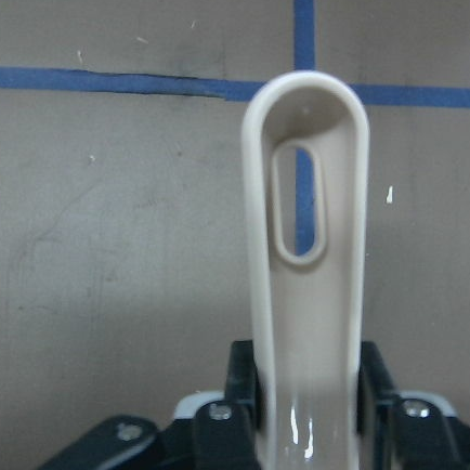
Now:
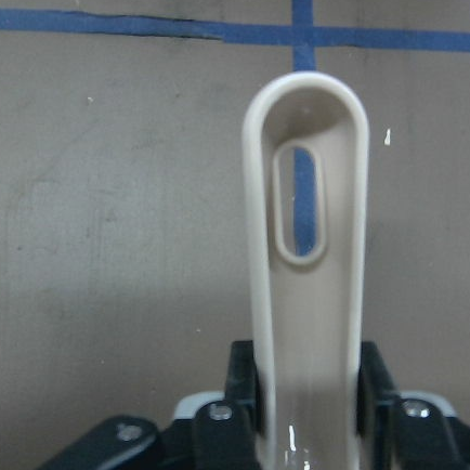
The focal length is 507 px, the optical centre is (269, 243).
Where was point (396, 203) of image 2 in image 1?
[399, 261]
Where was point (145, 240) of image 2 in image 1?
[146, 300]
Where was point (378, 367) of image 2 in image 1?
on the gripper
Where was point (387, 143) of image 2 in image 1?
[389, 200]
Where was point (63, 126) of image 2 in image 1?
[65, 185]
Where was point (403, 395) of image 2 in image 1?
on the gripper
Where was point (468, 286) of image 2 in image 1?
out of view
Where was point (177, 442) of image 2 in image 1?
on the gripper
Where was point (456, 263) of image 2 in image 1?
[459, 323]
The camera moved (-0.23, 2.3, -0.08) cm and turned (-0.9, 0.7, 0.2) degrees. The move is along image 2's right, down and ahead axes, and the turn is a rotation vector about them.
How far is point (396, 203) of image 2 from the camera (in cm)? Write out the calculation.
Match in image 1: (399, 261)
Lens distortion: small
Corrected for the turn = (399, 261) rotated by (0.9, -0.7, -0.2) degrees = (392, 253)
Disparity in y = 253 - 203 = 50 px
Pixels from centre = 253 - 243 = 10 px
Depth = (focal length × move down - pixels from centre × move ahead) / disparity = (507 × 2.3 - 10 × (-0.08)) / 50 = (1166.1 - (-0.8)) / 50 = 1166.9 / 50 = 23.3 cm
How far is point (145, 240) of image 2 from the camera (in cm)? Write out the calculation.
Match in image 1: (146, 300)
Lens distortion: small
Corrected for the turn = (146, 300) rotated by (0.9, -0.7, -0.2) degrees = (140, 293)
Disparity in y = 293 - 240 = 53 px
Pixels from centre = 293 - 243 = 50 px
Depth = (focal length × move down - pixels from centre × move ahead) / disparity = (507 × 2.3 - 50 × (-0.08)) / 53 = (1166.1 - (-4)) / 53 = 1170.1 / 53 = 22.1 cm
